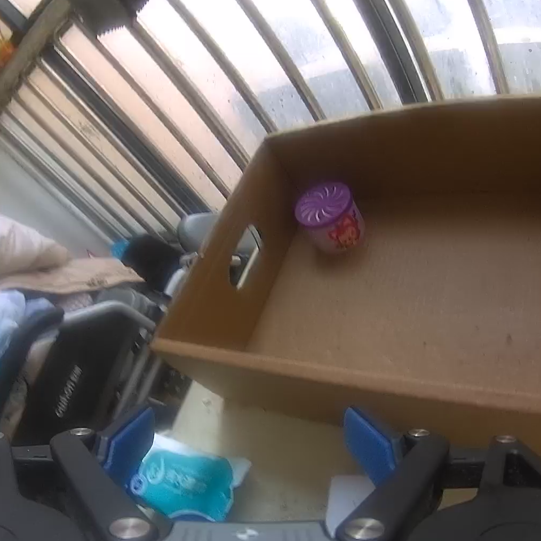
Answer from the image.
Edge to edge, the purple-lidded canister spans 62 mm.
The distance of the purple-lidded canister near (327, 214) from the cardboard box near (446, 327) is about 178 mm.
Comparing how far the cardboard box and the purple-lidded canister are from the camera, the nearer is the cardboard box.
